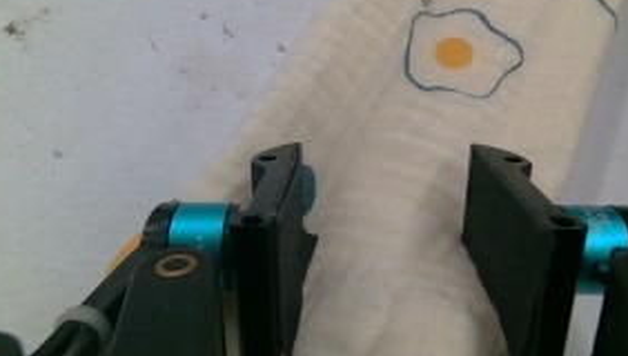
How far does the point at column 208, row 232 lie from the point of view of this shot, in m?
0.078 metres

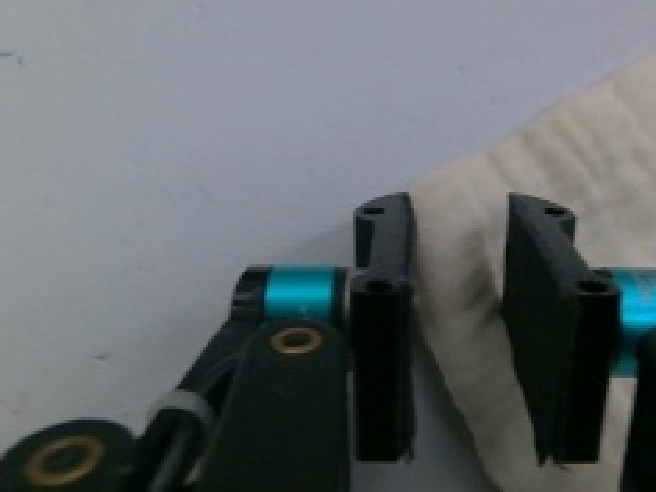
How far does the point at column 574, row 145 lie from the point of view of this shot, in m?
0.122 metres

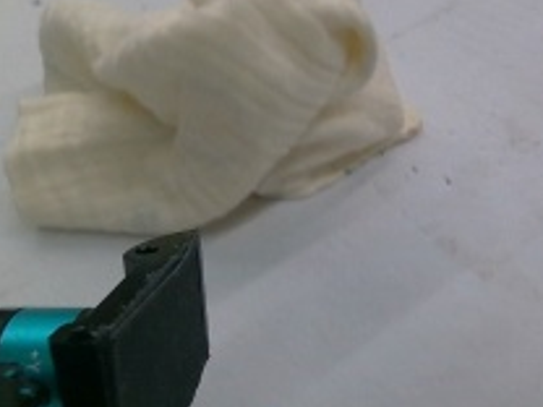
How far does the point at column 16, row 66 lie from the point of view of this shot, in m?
0.288 metres

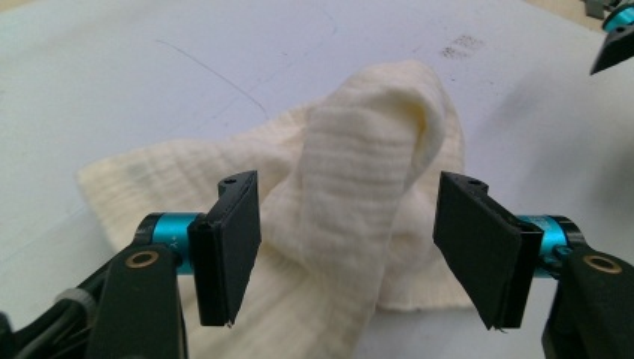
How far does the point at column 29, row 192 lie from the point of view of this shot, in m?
0.173 metres

